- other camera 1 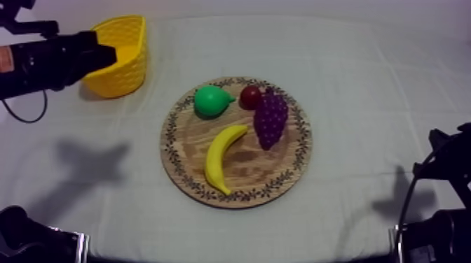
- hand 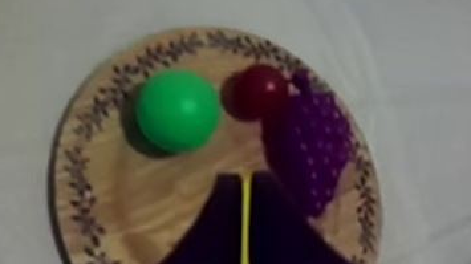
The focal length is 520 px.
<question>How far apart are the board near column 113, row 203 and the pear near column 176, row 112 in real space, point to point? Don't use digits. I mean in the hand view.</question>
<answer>Four inches</answer>
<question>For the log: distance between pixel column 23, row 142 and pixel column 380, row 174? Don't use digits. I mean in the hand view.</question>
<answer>Fifteen inches</answer>
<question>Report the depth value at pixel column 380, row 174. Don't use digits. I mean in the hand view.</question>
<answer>Twenty-two inches</answer>
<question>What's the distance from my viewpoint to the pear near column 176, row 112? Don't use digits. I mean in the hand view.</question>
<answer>Sixteen inches</answer>
